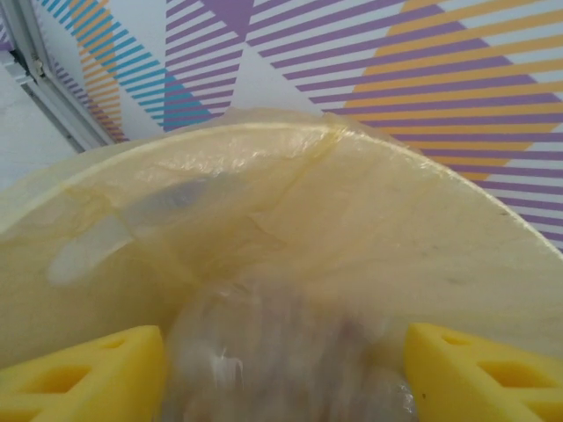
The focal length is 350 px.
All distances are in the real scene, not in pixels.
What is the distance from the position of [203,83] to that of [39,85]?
0.33 m

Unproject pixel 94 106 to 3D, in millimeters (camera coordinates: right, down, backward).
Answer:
(-273, -157, -511)

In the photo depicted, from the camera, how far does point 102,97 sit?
47.5cm

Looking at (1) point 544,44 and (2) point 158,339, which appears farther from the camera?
(1) point 544,44

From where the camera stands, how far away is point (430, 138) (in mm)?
188

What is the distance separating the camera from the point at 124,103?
0.44 m

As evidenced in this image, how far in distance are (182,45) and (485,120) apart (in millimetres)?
243

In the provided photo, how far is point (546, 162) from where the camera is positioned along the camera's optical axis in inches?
6.15

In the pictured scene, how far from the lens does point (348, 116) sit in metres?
0.22

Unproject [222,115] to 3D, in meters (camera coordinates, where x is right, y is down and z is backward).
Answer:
(-0.049, -0.086, -0.308)

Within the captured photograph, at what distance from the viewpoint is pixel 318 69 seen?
0.703ft

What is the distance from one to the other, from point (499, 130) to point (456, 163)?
0.03 m

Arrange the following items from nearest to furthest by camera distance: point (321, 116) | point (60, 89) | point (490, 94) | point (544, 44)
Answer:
point (544, 44) → point (490, 94) → point (321, 116) → point (60, 89)

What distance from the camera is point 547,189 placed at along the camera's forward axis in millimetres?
162

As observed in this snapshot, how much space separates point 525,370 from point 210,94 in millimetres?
292

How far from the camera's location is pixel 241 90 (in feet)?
0.90

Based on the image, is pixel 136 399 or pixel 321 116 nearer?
pixel 136 399
